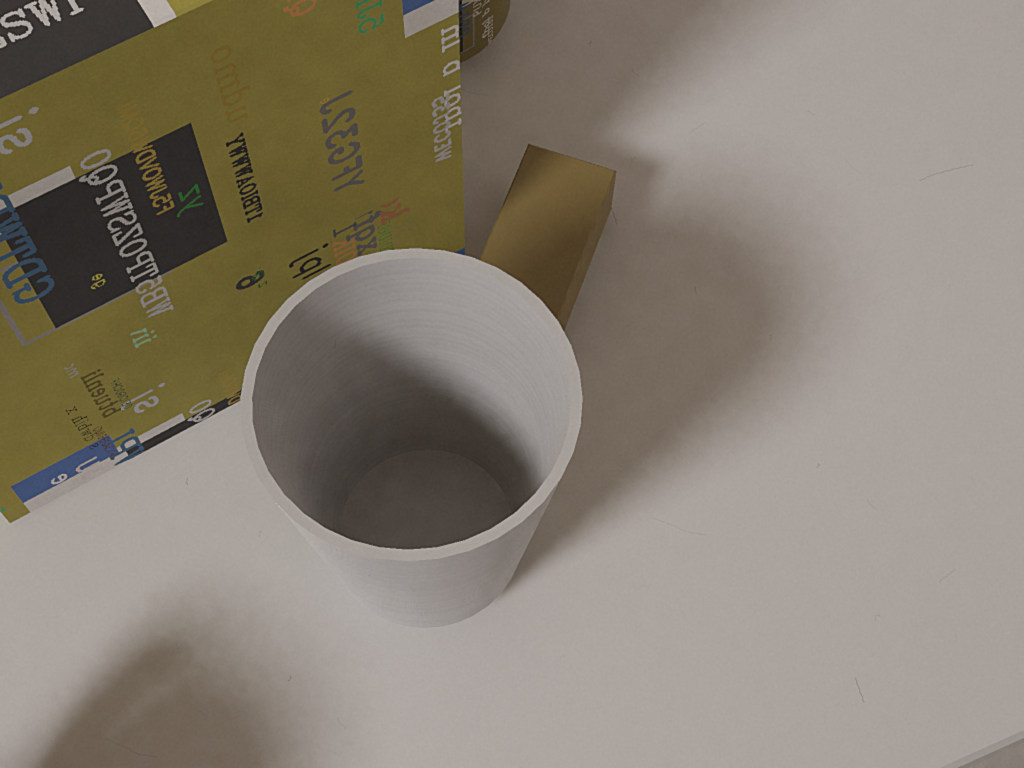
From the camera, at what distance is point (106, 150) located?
1.223ft

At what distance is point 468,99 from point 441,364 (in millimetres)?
147

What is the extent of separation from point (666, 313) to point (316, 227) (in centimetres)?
14.0

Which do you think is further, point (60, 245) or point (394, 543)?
point (394, 543)

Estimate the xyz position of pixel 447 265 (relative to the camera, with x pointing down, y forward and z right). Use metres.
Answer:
(-0.032, 0.422, -0.018)

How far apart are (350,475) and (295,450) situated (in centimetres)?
5.5

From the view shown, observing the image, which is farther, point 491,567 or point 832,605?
point 832,605

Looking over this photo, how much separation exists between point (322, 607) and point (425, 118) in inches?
6.31

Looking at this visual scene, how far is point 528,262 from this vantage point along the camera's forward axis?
516 mm

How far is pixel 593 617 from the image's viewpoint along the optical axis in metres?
0.493

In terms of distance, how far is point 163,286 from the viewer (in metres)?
0.437

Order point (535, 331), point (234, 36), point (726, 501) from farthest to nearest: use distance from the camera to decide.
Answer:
point (726, 501) > point (535, 331) > point (234, 36)

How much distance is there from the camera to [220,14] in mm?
355

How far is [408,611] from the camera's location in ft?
1.515

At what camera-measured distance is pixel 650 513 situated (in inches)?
20.00

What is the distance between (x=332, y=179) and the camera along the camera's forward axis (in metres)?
0.440

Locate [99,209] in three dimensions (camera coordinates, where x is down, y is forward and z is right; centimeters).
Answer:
(-4.4, 39.1, -10.4)

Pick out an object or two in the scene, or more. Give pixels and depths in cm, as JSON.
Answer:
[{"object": "cup", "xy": [413, 426], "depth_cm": 49.8}]
